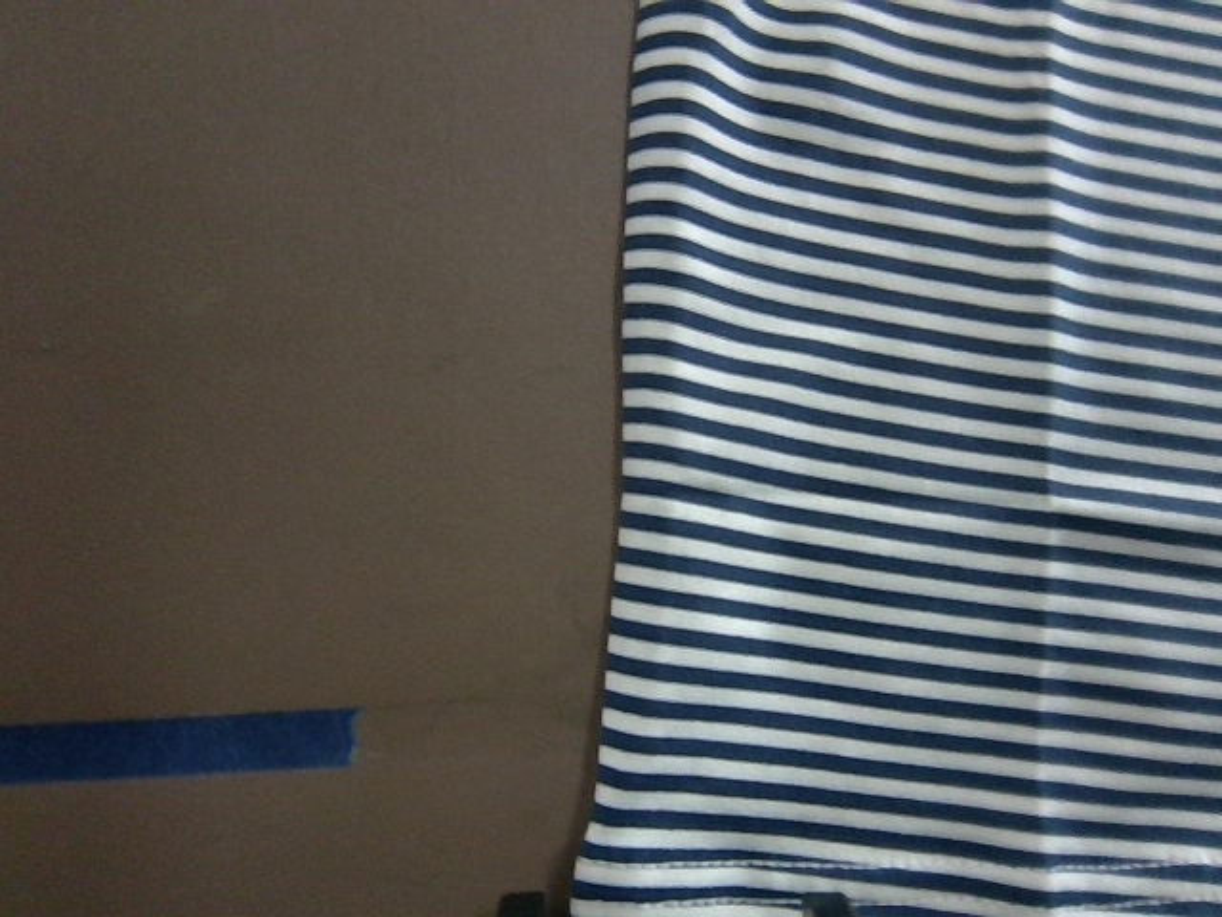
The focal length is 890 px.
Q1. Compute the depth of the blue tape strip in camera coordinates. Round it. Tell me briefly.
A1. Roughly 6 in from the viewpoint.

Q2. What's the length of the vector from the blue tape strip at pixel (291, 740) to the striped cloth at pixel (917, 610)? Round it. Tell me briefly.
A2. I get 5 in.

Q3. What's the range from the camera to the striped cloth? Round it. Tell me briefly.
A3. Roughly 7 in.

